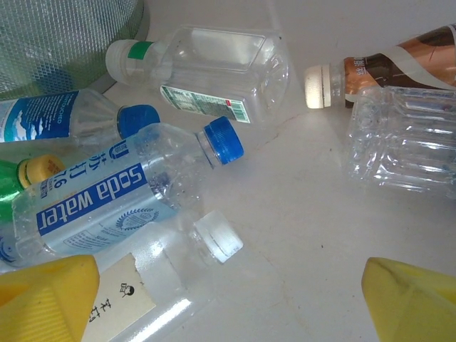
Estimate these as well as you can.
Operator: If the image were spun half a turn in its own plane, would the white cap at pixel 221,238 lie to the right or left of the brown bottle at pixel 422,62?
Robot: right
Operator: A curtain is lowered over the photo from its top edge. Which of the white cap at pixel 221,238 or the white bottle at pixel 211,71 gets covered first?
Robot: the white bottle
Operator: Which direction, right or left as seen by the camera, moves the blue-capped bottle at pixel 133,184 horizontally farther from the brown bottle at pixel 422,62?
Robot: left
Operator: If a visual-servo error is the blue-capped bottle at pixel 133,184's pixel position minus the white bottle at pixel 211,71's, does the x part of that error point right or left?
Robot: left
